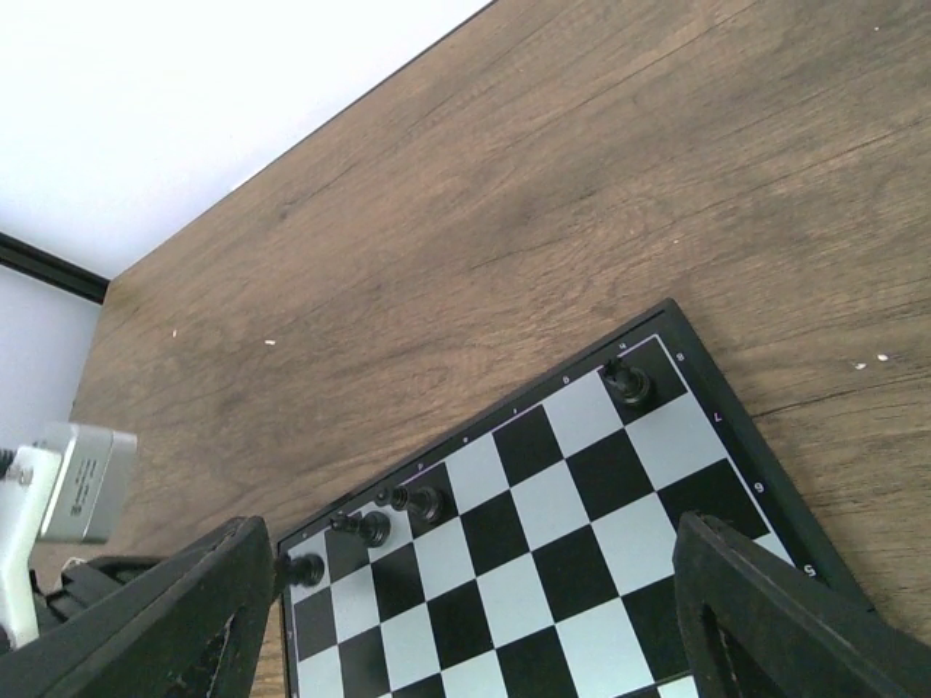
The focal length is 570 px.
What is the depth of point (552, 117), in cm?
38.1
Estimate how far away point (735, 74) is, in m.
0.308
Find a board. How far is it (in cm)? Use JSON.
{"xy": [534, 592], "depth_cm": 24.9}
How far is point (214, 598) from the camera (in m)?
0.080
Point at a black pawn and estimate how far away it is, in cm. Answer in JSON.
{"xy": [373, 527], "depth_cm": 30.5}
